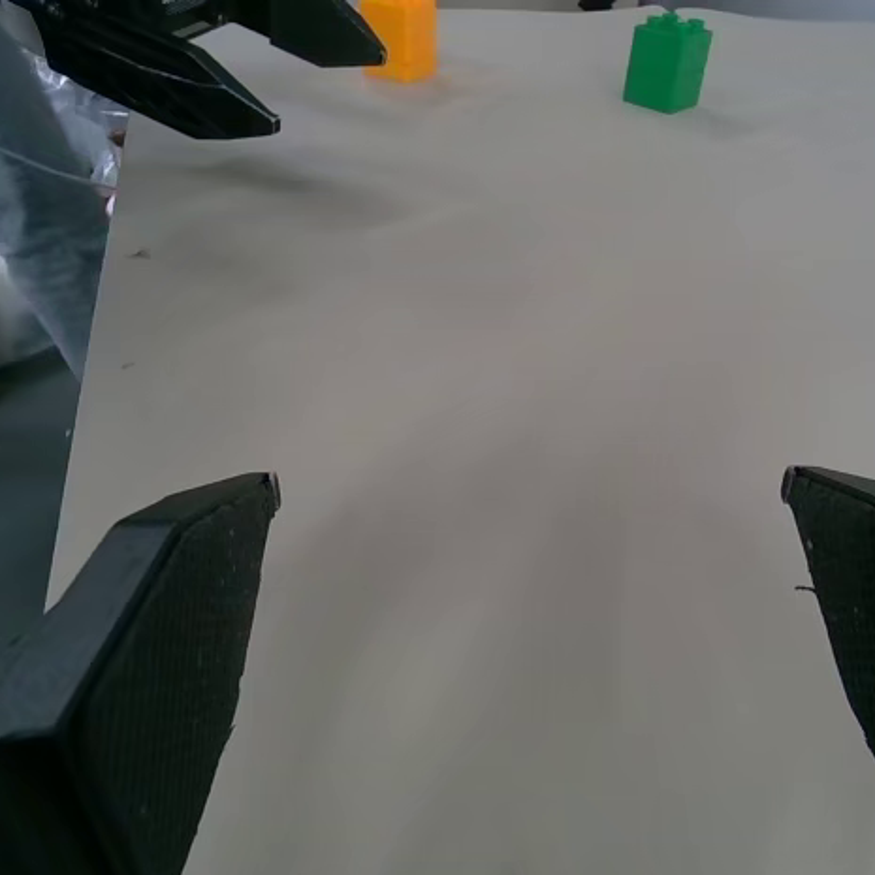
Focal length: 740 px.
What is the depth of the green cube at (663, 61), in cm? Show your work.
Actual span ≈ 4.2 cm
Edge pixels: (631, 54), (703, 70)
Span in pixels = √((703 - 631)² + (70 - 54)²) = 74 px
Distance from the camera = focal length × actual span / span in pixels = 740 × 4.2 / 74 = 42.0 cm
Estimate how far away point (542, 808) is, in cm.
11.4
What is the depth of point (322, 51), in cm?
29.9
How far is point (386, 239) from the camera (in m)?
0.261
